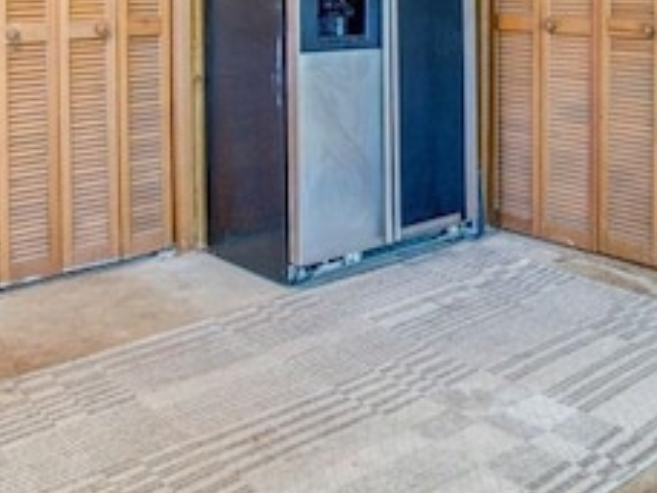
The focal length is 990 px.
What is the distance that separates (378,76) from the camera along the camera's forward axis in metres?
4.00

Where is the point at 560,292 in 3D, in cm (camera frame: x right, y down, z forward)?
(87, 17, 368)

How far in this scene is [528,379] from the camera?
2943 mm

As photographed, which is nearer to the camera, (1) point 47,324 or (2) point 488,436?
(2) point 488,436

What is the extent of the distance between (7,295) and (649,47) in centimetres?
260

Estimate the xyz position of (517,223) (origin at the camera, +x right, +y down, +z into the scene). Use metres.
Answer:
(0.86, -0.10, 4.46)

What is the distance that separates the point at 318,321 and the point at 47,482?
1177 mm

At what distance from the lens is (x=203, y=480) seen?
2519 mm

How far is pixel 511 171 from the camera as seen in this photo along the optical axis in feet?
14.6

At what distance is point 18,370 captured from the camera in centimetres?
329

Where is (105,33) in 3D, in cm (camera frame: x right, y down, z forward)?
(-86, -85, 405)

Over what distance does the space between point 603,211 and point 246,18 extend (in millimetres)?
1654

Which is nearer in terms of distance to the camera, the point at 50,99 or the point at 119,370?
the point at 119,370

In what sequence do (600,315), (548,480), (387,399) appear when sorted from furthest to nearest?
(600,315), (387,399), (548,480)

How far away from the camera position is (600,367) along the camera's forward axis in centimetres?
298

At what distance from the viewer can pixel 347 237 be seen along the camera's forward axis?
13.2 feet

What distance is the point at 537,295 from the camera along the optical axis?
12.0 ft

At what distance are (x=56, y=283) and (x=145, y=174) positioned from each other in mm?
553

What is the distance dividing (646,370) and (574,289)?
0.80 m

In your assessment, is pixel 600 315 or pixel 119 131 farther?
pixel 119 131

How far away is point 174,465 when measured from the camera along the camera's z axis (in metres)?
2.61

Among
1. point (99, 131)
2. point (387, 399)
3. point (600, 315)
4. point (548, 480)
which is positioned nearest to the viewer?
point (548, 480)

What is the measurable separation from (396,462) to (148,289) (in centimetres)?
174
